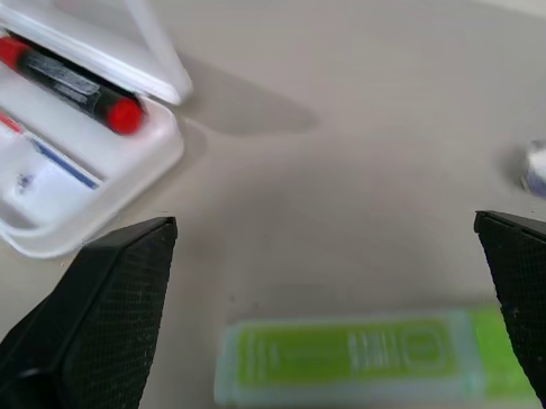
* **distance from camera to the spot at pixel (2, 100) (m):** 0.28
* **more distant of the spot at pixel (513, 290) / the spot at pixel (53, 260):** spot at pixel (53, 260)
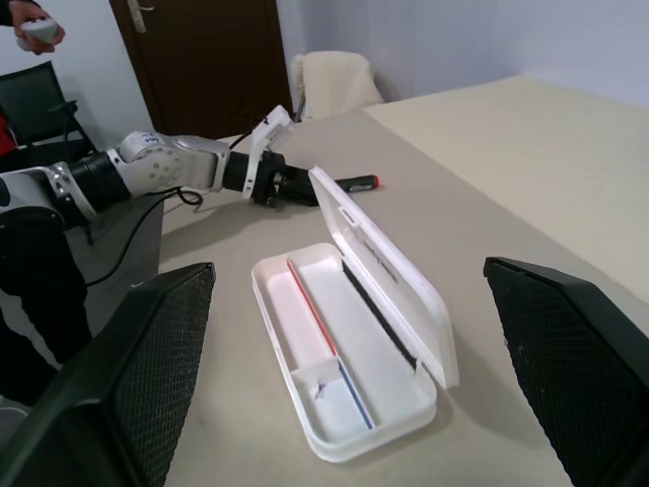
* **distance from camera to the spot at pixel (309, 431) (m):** 0.25
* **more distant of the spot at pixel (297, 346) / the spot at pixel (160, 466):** spot at pixel (297, 346)
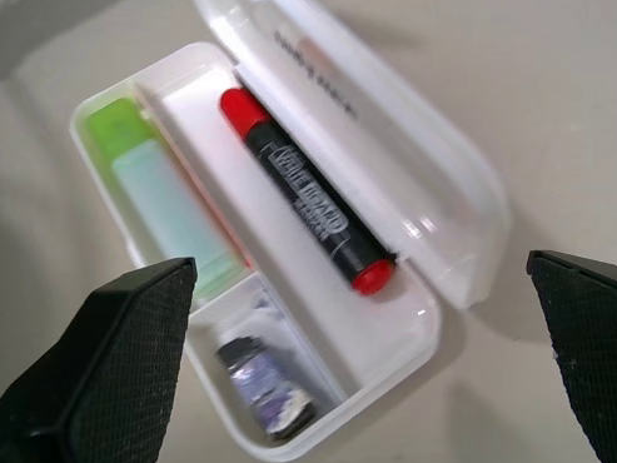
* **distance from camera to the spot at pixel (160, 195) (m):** 0.23
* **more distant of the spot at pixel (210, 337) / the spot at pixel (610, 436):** spot at pixel (210, 337)
